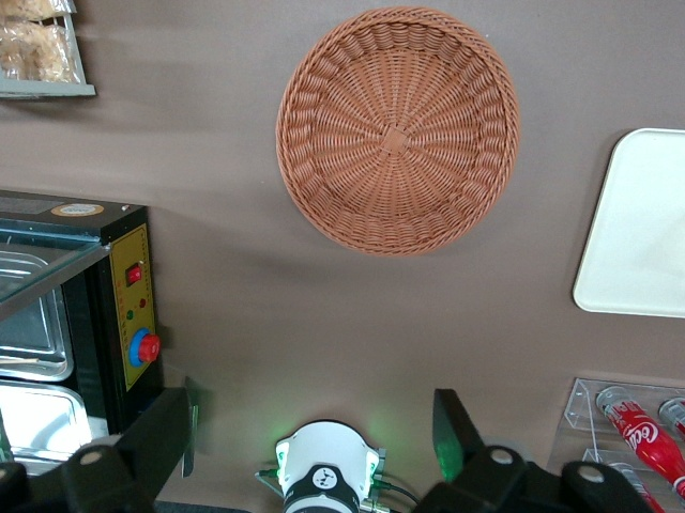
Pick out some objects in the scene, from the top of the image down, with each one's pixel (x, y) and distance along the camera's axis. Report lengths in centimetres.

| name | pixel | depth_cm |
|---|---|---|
| bagged bread | [44, 51] | 50.3 |
| gray rack | [67, 92] | 50.4 |
| round wicker basket | [397, 131] | 53.8 |
| white rectangular tray | [633, 262] | 60.1 |
| silver metal tray | [34, 341] | 59.6 |
| black toaster oven | [80, 342] | 55.6 |
| silver metal tray | [45, 424] | 65.6 |
| clear plastic bin | [583, 432] | 71.6 |
| red soda bottle | [651, 444] | 57.5 |

